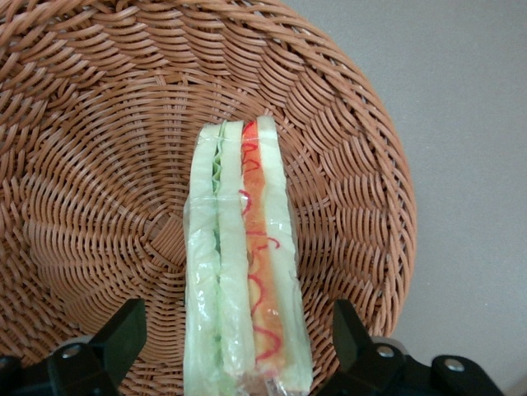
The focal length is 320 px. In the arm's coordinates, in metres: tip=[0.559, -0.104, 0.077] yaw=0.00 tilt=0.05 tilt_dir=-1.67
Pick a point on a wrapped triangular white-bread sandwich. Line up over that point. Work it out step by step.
Wrapped triangular white-bread sandwich: at (243, 265)
Spot straight below the gripper: (242, 304)
Offset right in the picture ≈ 0.003 m
Offset up in the picture ≈ 0.030 m
Picture right, in the arm's axes = (cos(yaw), sin(yaw)) = (cos(0.00), sin(0.00)) = (1.000, 0.000)
Picture up, in the arm's axes = (-sin(yaw), cos(yaw)) = (0.000, 1.000)
Move = offset right × picture right + offset up × picture up = 0.003 × (1.000, 0.000) + 0.030 × (0.000, 1.000) = (0.003, 0.030) m
New position = tip + move = (0.559, -0.104) + (0.003, 0.030) = (0.562, -0.074) m
Distance to move = √(0.003² + 0.030²) = 0.030 m
Lined up already (within 0.02 m)? 0.030 ≥ 0.02, so no
